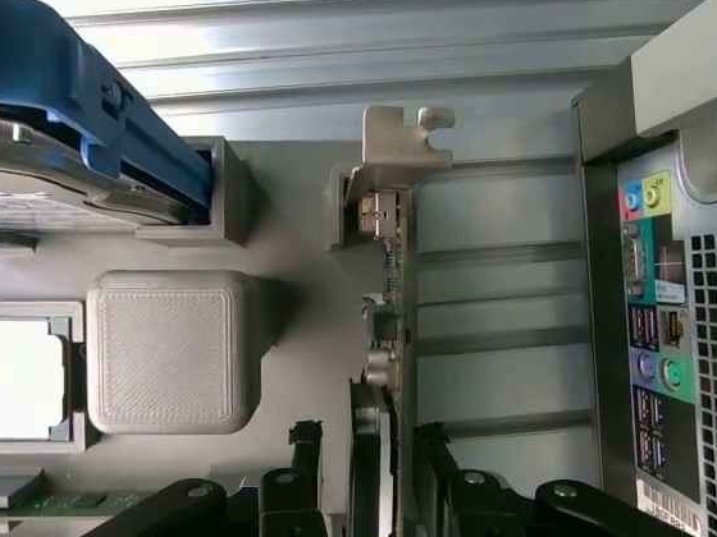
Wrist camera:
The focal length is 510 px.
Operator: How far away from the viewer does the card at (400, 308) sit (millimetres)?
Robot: 151 millimetres
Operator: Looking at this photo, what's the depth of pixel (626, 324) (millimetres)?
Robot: 220 millimetres
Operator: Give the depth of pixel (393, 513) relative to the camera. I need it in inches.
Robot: 5.9 inches
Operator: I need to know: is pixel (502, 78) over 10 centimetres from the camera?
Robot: yes
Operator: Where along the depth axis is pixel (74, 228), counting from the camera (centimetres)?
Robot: 19.4 centimetres
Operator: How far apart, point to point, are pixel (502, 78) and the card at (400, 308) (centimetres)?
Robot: 14.3 centimetres
